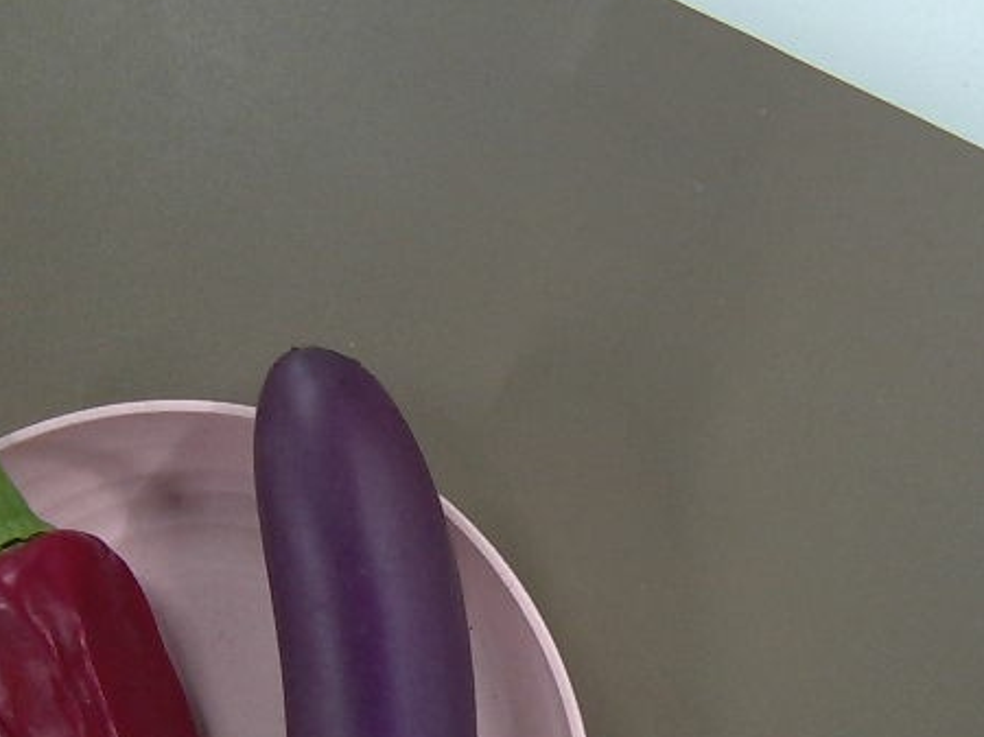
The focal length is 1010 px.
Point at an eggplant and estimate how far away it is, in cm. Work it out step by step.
Pixel: (357, 550)
Edges: (283, 686), (471, 676)
Span in pixels = √((471 - 283)² + (686 - 676)²) = 188 px
Actual span ≈ 3.9 cm
Distance from the camera = focal length × actual span / span in pixels = 1010 × 3.9 / 188 = 21.0 cm
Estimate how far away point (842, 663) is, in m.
0.258
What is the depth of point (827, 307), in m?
0.269
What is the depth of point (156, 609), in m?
0.261
